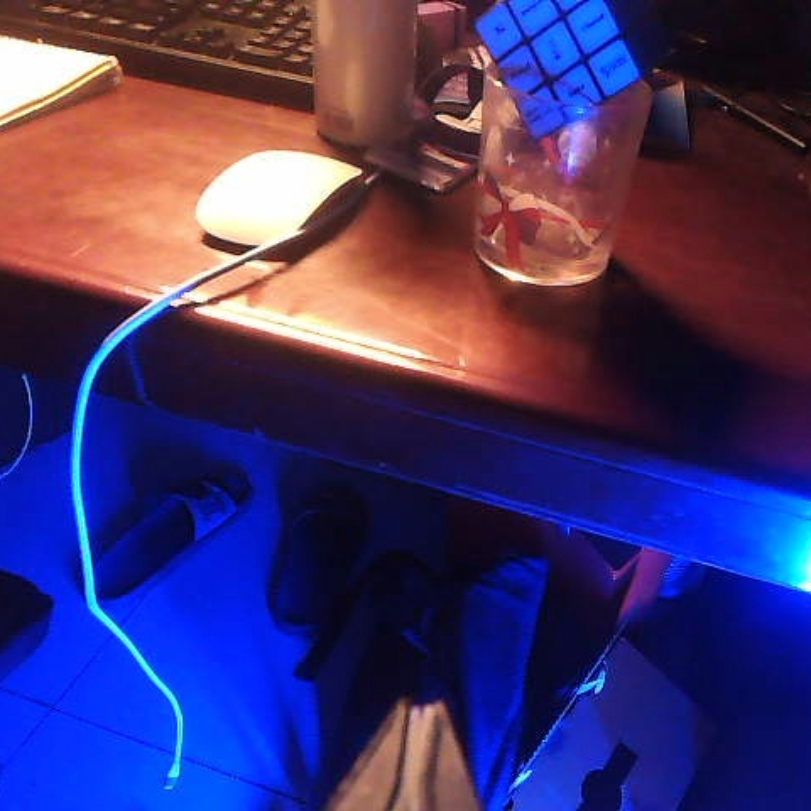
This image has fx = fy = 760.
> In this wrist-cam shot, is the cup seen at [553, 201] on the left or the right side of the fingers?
For the cup seen at [553, 201], it's right.
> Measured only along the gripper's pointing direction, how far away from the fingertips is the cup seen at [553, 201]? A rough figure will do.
Looks like 301 mm.
